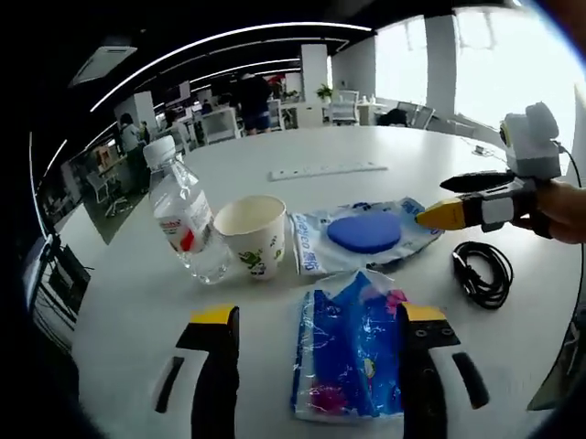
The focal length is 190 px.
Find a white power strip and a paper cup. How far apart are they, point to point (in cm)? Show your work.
White power strip: pixel (342, 168), depth ≈ 46.1 cm
Paper cup: pixel (251, 223), depth ≈ 21.9 cm
Offset across the image ≈ 20.3 cm
Depth offset = 46.1 − 21.9 = 24.2 cm
Distance = √(offset across the image² + depth offset²) = √(20.3² + 24.2²) = 31.6 cm
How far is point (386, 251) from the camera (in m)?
0.23
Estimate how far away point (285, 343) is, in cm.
15.9
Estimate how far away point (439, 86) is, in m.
1.76
